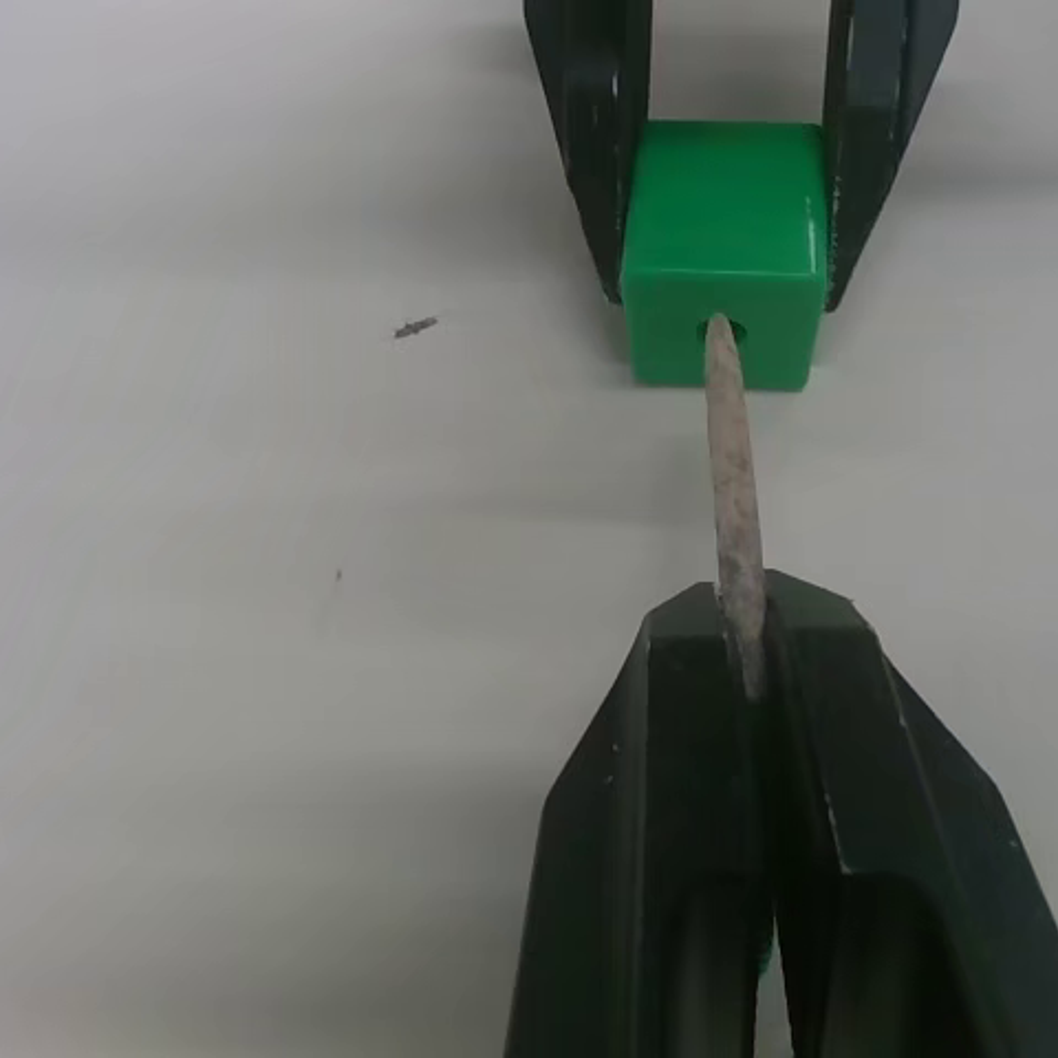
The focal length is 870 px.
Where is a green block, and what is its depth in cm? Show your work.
Position in the image: (728, 221)
Edge pixels: (625, 253), (825, 257)
Size in pixels = √((825 - 625)² + (257 - 253)²) = 200 px
Real size ≈ 2.8 cm
Distance from the camera = focal length × real size / size in pixels = 870 × 2.8 / 200 = 12.2 cm
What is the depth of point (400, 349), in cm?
14.8
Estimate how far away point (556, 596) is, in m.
0.126
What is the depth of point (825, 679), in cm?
7.0
